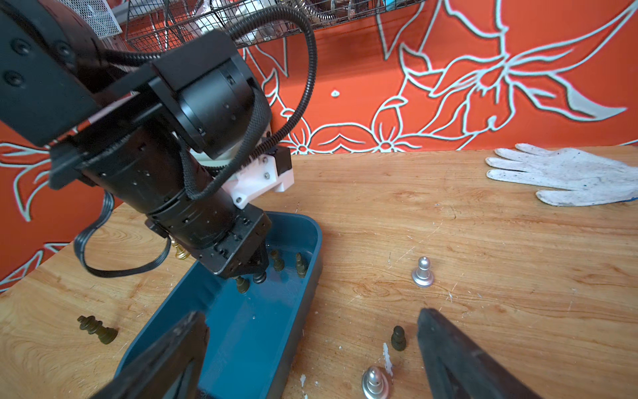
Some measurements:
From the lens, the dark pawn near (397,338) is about 23cm away.
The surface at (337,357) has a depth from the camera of 25cm.
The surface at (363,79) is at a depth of 51cm.
